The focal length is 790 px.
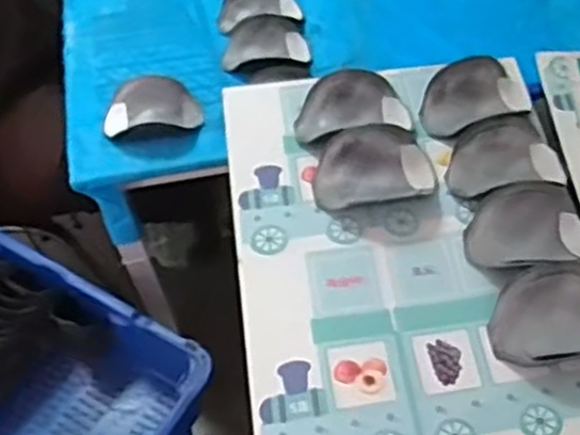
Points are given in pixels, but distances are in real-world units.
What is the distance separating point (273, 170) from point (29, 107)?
2.237 feet

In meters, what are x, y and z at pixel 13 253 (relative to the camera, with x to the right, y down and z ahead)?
(-0.451, 0.060, 1.394)

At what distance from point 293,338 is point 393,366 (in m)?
0.107

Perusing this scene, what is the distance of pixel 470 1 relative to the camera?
1402mm

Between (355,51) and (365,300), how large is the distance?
2.013 feet

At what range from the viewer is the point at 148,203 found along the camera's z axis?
152.0 centimetres

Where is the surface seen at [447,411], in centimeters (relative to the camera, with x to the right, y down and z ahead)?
(15.3, 18.8, 74.8)

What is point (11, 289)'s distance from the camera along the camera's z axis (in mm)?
1372

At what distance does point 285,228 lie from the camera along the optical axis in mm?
897

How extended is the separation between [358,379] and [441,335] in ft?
0.321

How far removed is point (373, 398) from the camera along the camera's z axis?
76.0 centimetres

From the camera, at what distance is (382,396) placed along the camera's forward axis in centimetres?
76.1

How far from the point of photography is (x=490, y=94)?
990 millimetres

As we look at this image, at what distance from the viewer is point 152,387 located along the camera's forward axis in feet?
4.550

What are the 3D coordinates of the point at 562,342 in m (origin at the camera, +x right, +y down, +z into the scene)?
(0.274, 0.126, 0.760)

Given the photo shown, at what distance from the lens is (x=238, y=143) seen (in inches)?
38.24

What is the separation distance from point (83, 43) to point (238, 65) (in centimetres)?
27.0

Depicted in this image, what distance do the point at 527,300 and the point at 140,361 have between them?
81.3cm
